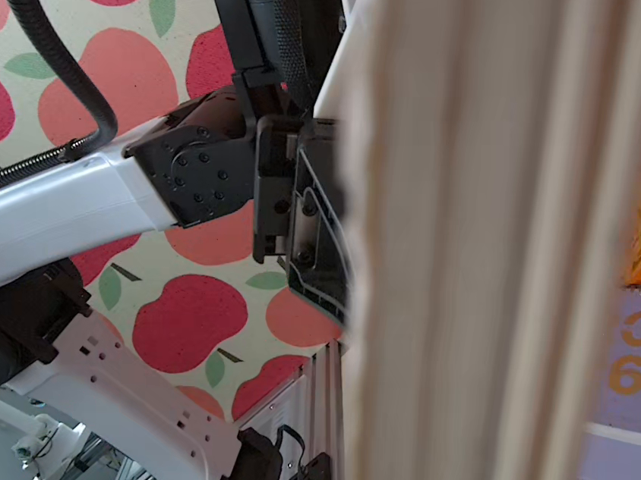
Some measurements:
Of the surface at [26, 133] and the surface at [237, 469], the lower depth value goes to the surface at [237, 469].
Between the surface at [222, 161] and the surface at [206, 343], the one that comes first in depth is the surface at [222, 161].
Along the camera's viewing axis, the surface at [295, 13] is 24 cm out.
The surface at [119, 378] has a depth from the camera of 47 cm.
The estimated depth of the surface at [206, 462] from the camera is 51 cm.
